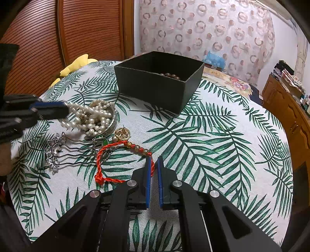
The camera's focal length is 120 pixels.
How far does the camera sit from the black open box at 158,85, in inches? 6.3 inches
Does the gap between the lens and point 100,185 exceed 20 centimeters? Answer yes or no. no
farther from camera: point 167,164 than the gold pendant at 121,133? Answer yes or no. no
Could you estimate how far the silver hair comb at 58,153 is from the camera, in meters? 0.132 meters
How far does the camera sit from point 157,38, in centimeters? 166.0 centimeters
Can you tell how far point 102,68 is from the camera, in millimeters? 326 millimeters
